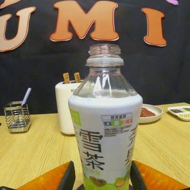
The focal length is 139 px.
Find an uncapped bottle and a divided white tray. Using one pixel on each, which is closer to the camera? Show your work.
Uncapped bottle: pixel (106, 134), depth ≈ 9.4 cm
Divided white tray: pixel (187, 113), depth ≈ 49.0 cm
Compare the depths: 9.4 < 49.0
Closer to the camera: uncapped bottle
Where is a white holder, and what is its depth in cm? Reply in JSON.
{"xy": [63, 111], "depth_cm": 35.9}
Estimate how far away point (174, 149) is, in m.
0.282
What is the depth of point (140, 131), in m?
0.387
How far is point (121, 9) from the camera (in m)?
0.579
